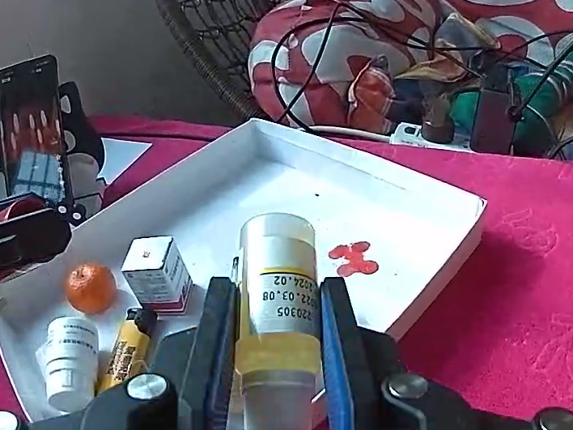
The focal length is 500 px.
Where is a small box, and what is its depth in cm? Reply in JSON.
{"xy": [157, 276], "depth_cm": 32.3}
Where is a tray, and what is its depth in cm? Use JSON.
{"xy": [418, 221], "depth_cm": 37.0}
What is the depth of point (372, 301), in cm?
32.0
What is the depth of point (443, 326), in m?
0.291
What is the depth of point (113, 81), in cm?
75.0
